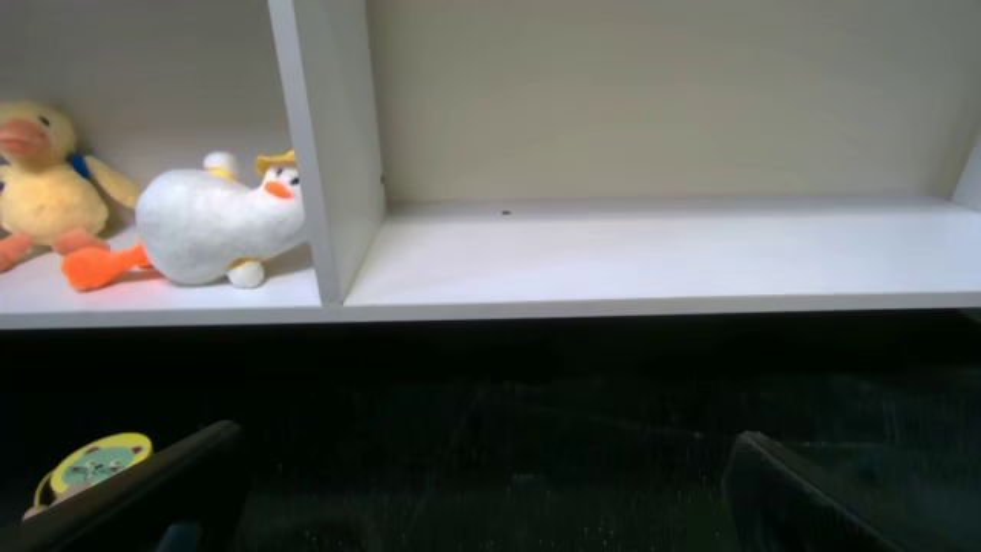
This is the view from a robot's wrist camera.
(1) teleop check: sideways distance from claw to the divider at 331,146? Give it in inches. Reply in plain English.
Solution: 3.9 inches to the left to line up with the divider at 331,146.
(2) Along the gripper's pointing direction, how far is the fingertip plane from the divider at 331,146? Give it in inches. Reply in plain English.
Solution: I'd say 9.2 inches.
